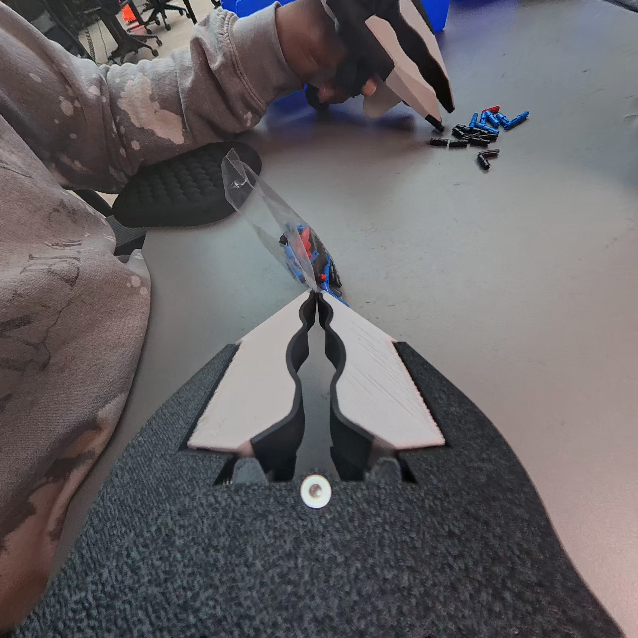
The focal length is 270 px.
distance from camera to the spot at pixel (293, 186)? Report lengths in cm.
28.6 centimeters
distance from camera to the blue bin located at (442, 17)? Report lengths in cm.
36.2 centimeters
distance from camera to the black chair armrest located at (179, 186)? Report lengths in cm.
30.0 centimeters
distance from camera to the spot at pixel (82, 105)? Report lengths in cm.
28.2 centimeters
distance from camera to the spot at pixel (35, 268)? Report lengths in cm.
17.2 centimeters
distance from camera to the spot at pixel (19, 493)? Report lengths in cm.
15.4 centimeters
